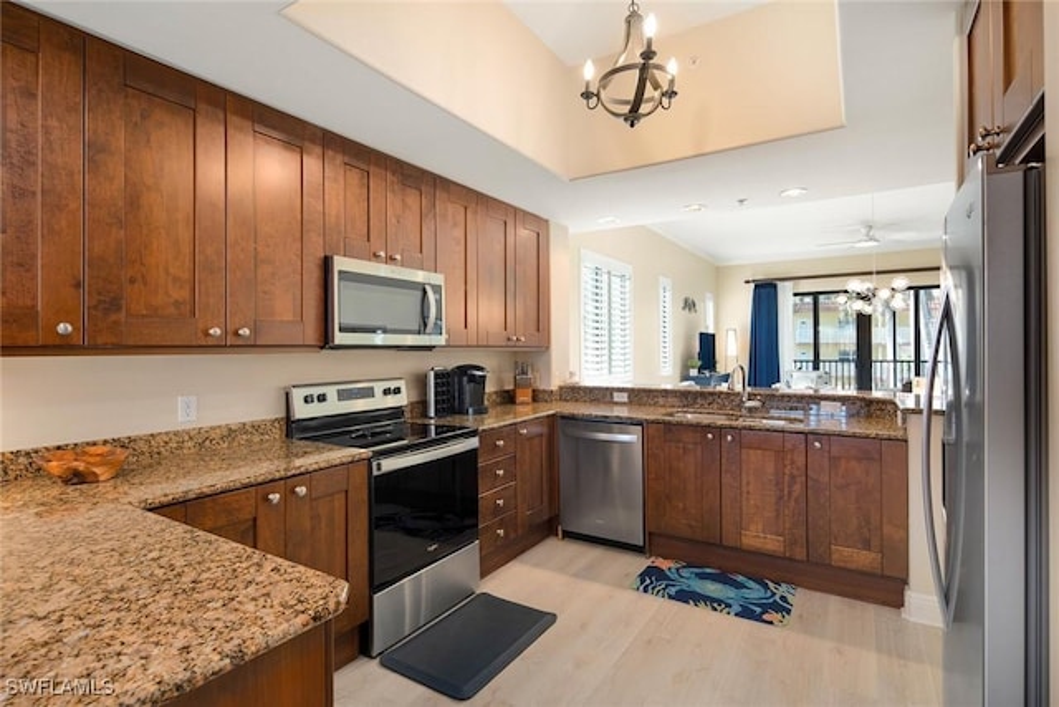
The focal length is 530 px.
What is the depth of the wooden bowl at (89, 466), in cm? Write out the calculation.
Edges: (38, 463), (128, 455)
Real size ≈ 30.1 cm
Size in the image = sqrt((128 - 38)^2 + (463 - 455)^2) = 90 px
Distance from the camera = focal length * real size / size in the image = 530 * 30.1 / 90 = 177.3 cm
